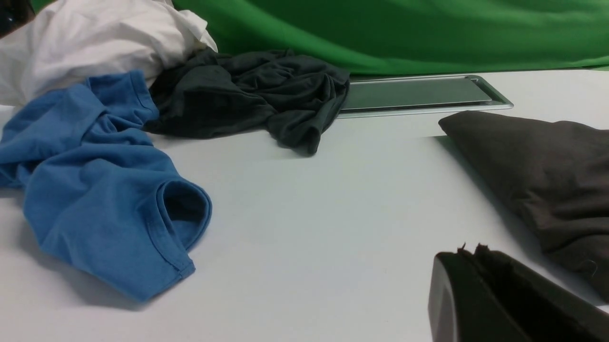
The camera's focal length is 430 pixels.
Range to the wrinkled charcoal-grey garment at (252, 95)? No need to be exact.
52 cm

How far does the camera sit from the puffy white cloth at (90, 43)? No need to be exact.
49 cm

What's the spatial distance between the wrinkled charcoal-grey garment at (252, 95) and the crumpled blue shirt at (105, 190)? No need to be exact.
23 cm

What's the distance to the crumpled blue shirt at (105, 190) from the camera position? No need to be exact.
34 cm

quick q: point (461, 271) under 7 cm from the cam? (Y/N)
N

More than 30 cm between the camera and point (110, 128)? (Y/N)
Y

